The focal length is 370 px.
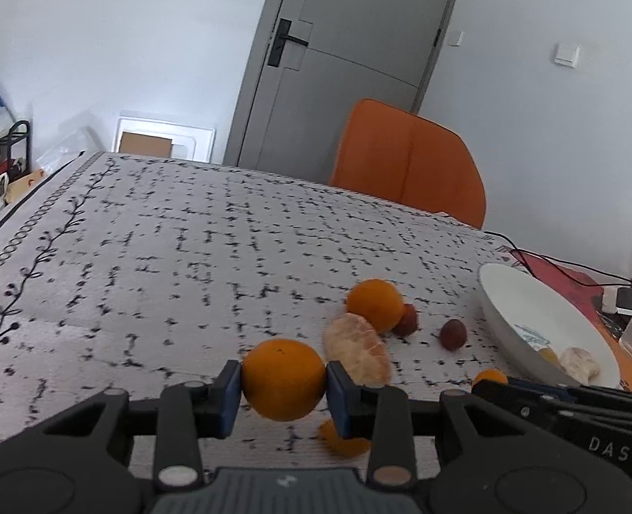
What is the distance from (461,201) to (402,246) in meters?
0.57

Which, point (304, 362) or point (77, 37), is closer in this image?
point (304, 362)

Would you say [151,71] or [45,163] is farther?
[151,71]

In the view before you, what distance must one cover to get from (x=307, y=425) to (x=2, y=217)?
0.31m

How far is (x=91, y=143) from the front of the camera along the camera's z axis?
134.3cm

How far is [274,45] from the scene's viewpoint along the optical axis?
1.45 meters

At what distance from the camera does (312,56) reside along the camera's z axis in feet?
4.98

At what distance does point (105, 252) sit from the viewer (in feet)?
0.81

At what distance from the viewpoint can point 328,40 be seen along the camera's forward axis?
58.67 inches

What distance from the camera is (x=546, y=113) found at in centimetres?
101.2

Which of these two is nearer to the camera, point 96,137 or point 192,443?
point 192,443

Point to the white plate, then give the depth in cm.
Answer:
(510,307), 38.1 cm

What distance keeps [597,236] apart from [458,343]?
2.920 ft

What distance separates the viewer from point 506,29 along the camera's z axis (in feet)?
3.81

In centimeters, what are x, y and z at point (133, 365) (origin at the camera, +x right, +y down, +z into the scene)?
(-9.8, 5.8, 17.3)

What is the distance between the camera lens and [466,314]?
34.6cm

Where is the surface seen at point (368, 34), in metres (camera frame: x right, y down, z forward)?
(0.271, -1.074, 1.514)

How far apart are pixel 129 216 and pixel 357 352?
0.778 feet
